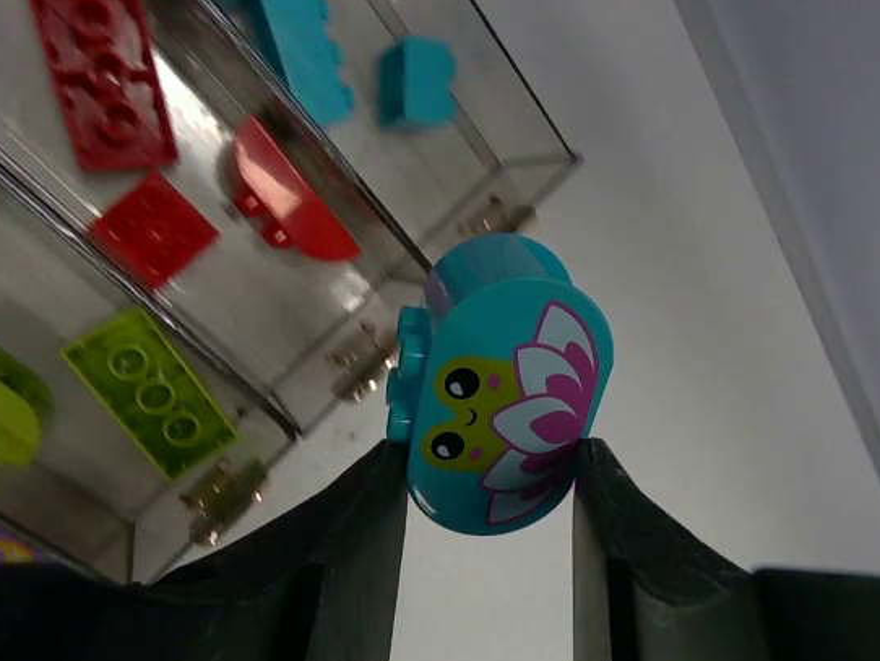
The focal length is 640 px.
> Lateral offset direction of the cyan lego at 288,12 relative to the TCP: left or right? Reply in plain English.
From the hand's current position, the cyan lego at 288,12 is to the left.
> Say whether the square lime brick at 129,364 is left of the gripper.
yes
> how far is the square lime brick at 129,364 in front of gripper along the direction its pointing
Reply in plain English.
Looking down the gripper's axis, the fingertips are behind the square lime brick at 129,364 by 2.8 inches.
